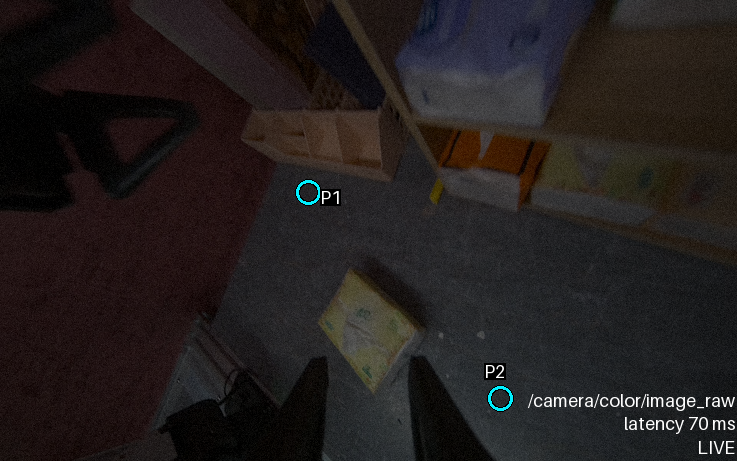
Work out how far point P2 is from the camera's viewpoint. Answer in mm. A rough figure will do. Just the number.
287

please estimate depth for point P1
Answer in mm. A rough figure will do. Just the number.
529

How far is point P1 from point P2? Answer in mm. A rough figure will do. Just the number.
435

